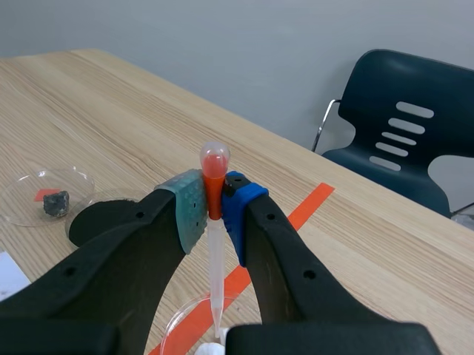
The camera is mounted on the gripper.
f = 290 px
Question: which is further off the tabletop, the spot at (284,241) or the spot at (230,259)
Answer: spot at (284,241)

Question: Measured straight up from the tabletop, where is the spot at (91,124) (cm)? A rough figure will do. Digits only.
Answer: 0

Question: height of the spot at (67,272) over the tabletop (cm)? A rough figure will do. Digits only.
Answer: 18

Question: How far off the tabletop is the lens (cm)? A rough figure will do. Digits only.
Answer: 24

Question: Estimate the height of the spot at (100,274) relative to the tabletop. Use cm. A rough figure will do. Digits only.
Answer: 18

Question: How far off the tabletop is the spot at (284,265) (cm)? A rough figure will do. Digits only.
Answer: 18

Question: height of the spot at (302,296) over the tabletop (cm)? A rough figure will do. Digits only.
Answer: 19

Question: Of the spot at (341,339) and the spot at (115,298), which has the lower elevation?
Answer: spot at (115,298)

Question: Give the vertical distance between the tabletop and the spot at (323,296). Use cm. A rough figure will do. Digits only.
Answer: 19

